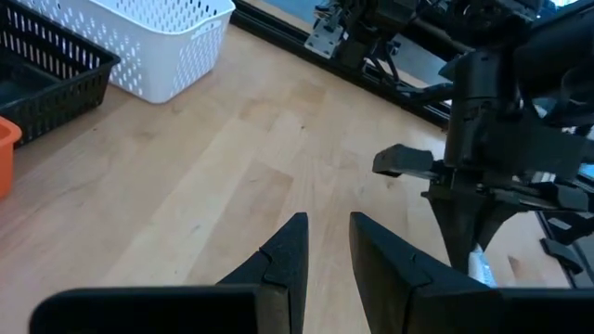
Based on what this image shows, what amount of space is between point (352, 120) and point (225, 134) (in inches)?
7.95

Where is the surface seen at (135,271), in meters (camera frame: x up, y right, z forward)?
(-0.070, -0.112, 0.205)

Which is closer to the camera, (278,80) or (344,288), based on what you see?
(344,288)

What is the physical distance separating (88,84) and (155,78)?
59mm

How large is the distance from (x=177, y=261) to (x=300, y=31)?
0.485 metres

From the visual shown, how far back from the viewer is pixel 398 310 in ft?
0.215

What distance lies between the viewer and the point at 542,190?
257 mm

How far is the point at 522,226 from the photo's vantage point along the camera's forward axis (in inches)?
16.72

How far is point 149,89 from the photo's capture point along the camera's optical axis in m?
0.300

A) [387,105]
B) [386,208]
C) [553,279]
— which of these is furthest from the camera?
[387,105]

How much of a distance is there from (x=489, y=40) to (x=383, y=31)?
256 millimetres

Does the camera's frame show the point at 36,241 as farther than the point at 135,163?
No

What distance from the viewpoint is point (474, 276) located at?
0.250 m

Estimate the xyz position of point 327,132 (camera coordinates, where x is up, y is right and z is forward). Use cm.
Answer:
(5.1, 3.7, 40.3)

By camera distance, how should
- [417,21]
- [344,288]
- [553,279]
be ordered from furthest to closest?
[417,21]
[553,279]
[344,288]

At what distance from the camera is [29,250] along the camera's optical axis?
0.622ft

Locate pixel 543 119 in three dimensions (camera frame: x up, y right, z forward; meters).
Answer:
(0.042, 0.200, 0.243)

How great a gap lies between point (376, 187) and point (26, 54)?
383 mm

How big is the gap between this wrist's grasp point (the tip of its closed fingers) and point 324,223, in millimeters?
189

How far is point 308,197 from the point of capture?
310mm

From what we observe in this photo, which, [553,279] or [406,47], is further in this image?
[406,47]

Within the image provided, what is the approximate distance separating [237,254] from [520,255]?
35.9 centimetres

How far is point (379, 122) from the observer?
474 millimetres

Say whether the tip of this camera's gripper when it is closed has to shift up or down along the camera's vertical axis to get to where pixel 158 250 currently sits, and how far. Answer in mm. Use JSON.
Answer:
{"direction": "down", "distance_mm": 40}

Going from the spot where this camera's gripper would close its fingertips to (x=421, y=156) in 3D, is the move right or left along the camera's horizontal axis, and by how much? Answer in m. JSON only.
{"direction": "right", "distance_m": 0.090}

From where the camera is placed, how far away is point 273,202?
289mm

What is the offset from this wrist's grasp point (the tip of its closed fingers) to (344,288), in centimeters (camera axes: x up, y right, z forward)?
(-8.2, 2.9, 14.6)
